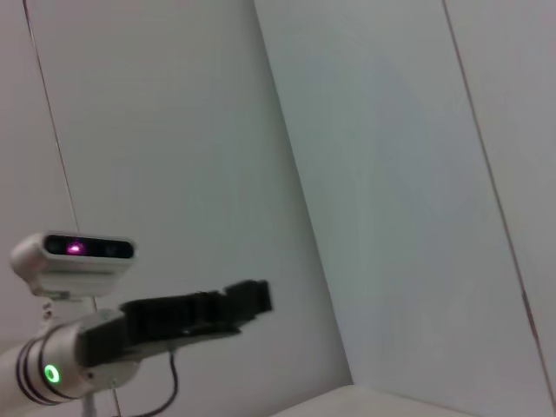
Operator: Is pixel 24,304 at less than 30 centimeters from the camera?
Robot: no
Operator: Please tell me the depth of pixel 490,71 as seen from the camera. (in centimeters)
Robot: 55.2 centimeters
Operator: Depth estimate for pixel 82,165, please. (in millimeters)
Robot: 734 millimeters
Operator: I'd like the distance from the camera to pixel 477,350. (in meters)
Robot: 0.653 meters
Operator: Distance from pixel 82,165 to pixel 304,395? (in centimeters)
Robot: 51.7 centimeters
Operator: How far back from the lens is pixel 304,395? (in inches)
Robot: 35.3 inches
